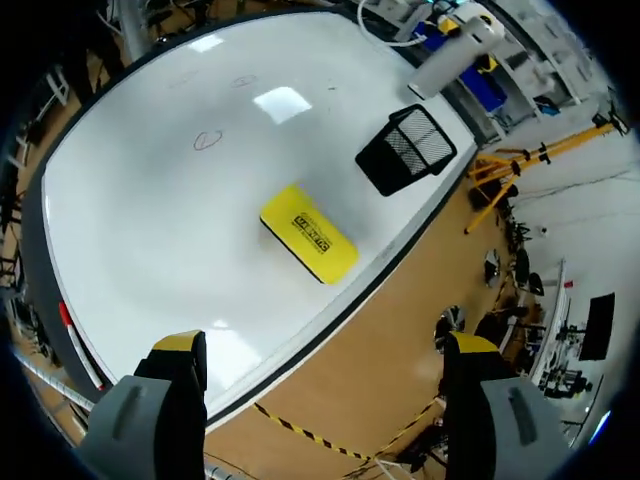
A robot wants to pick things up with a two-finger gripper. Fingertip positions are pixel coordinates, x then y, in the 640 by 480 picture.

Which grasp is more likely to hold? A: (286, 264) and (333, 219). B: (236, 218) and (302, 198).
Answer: A

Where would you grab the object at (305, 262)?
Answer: [[283, 260], [328, 216]]

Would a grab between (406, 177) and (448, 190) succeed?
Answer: No

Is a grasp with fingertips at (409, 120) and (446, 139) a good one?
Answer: No

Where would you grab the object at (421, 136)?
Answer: [[375, 125], [420, 188]]

